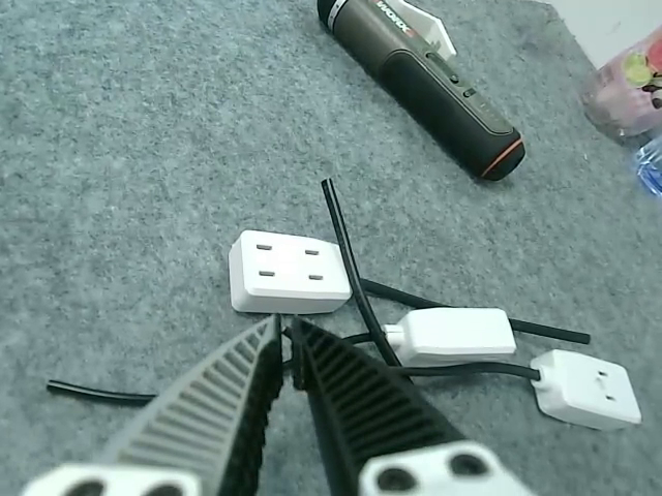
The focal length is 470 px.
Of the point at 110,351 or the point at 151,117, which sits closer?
the point at 110,351

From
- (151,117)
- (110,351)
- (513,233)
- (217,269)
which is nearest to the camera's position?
(110,351)

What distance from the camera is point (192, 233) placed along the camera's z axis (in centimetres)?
20.0

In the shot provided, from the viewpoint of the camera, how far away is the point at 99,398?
15.4cm

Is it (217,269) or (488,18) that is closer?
(217,269)

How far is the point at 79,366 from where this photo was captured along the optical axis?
6.21 inches

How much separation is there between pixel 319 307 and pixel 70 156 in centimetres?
12.2

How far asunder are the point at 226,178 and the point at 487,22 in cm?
32.6

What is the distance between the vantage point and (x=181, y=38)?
0.849ft

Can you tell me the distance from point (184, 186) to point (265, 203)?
0.04 meters

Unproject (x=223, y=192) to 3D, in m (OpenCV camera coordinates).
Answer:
(-0.049, -0.026, 0.217)

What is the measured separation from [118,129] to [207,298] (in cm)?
9.1

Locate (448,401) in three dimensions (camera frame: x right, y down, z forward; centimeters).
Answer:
(5.3, 6.7, 20.6)

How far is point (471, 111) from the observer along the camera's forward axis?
277 millimetres

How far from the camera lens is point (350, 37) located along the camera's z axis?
11.87 inches

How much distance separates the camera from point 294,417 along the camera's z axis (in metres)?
0.18

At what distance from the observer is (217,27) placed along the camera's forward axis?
10.84 inches
